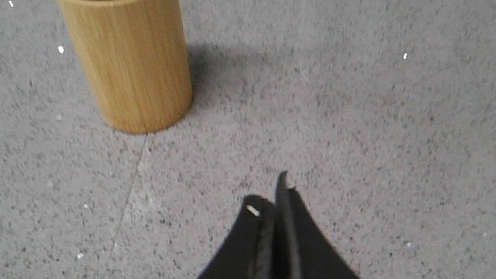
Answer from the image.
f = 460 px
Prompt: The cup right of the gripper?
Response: no

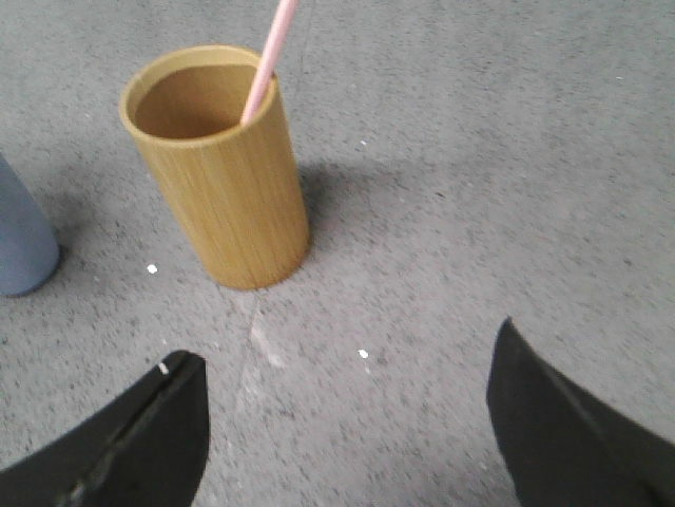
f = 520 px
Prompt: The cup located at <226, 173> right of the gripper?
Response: no

